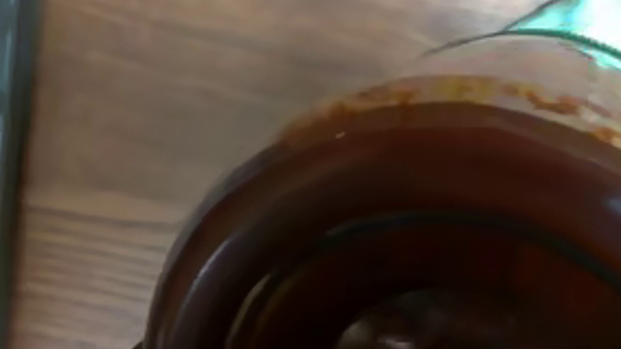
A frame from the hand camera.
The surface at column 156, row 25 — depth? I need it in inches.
Approximately 14.2 inches.
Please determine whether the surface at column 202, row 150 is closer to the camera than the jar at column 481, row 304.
No.
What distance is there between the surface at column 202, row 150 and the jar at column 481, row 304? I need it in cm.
Approximately 31.2 centimetres.
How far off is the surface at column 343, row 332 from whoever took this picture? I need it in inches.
Approximately 3.0 inches.
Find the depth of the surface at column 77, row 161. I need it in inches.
Approximately 15.1 inches.
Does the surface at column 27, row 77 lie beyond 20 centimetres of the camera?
Yes.
